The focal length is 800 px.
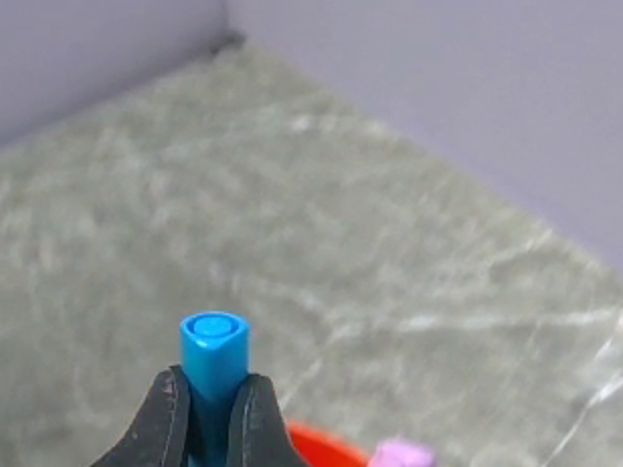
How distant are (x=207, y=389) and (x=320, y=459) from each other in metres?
0.181

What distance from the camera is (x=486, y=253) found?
0.511 m

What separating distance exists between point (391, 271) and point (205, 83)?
0.273 metres

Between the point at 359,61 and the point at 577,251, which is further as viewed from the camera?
the point at 359,61

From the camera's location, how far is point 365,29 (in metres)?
0.611

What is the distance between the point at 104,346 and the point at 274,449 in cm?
38.8

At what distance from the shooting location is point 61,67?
27.02 inches

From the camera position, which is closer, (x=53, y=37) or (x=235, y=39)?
(x=53, y=37)

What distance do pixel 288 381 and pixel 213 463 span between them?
1.082 feet

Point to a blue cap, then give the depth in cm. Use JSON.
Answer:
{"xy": [211, 346], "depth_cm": 13.3}

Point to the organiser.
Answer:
(320,453)

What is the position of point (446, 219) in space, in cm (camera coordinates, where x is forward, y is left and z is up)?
(53.8, -8.8, 0.9)

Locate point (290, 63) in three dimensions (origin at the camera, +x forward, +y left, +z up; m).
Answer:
(0.701, 0.020, 0.146)

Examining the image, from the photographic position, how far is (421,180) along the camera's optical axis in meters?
0.569

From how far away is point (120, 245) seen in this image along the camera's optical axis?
53.7 cm

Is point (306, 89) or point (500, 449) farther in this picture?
point (306, 89)

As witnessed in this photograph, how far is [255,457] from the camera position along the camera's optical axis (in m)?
0.099

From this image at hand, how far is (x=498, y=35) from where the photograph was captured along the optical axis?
20.01 inches

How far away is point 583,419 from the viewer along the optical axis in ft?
1.368
